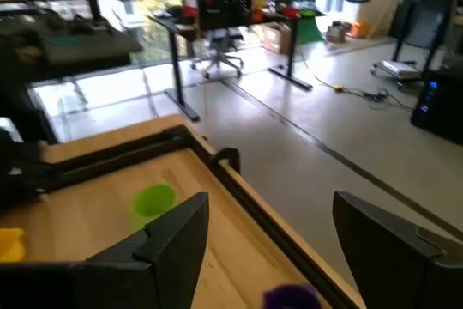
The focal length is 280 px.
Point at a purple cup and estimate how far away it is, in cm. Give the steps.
Position in the image: (290, 297)
Edges: (263, 296), (317, 296)
Span in the image = 317 - 263 = 54 px
Real span ~ 6.7 cm
Distance from the camera = focal length * real span / span in the image = 280 * 6.7 / 54 = 34.7 cm
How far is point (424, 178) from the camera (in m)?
1.975
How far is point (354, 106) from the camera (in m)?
2.919
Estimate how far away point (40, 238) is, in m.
0.462
